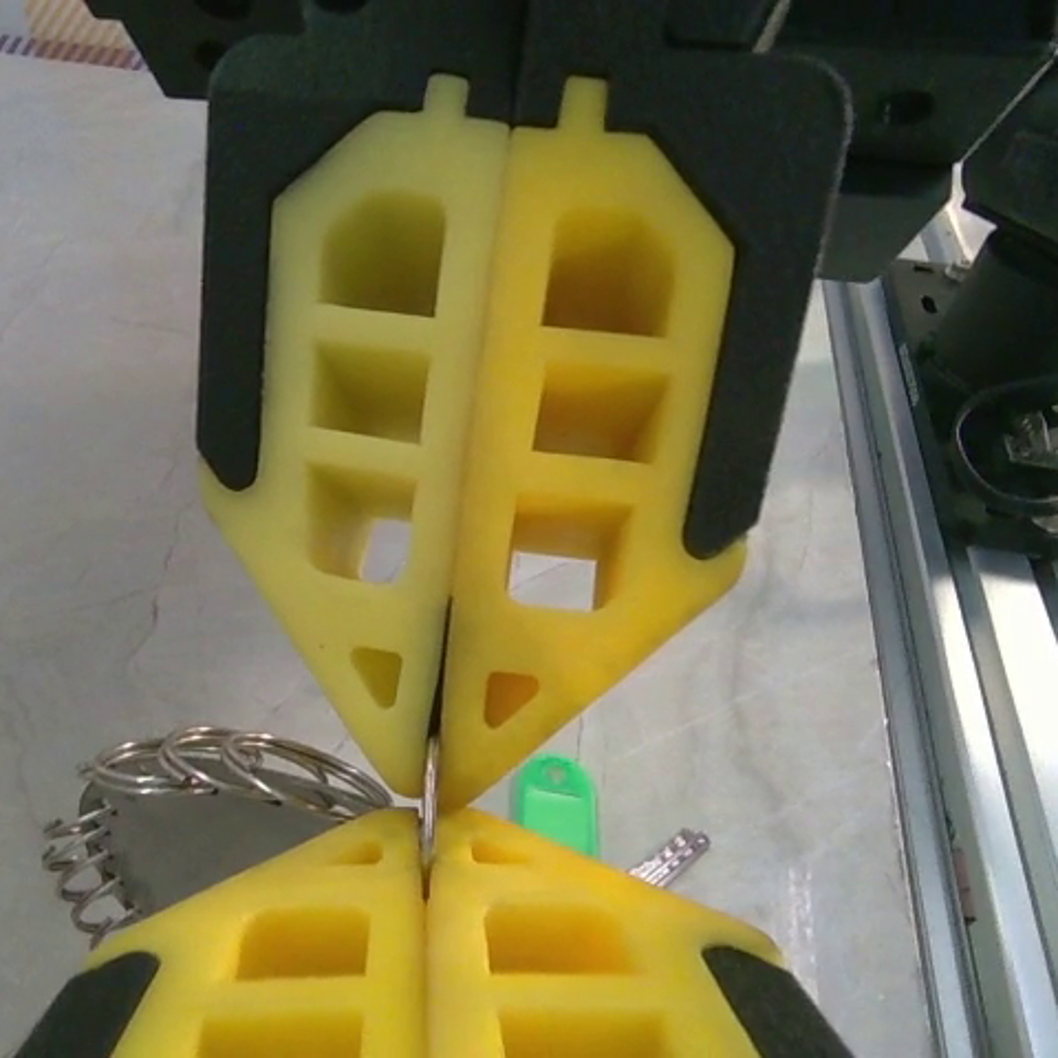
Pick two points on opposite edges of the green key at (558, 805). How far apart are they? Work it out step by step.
True size ≈ 2.4 cm
Endpoints: (512, 805), (596, 805)
Size in pixels = 596 - 512 = 84 px
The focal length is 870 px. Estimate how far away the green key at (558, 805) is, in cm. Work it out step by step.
Depth = focal length × true size / size in pixels = 870 × 2.4 / 84 = 24.9 cm
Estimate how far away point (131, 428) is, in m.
0.350
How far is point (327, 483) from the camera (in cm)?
8.4
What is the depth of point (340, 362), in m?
0.080
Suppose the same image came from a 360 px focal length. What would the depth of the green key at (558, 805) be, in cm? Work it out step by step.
Depth = focal length × true size / size in pixels = 360 × 2.4 / 84 = 10.3 cm
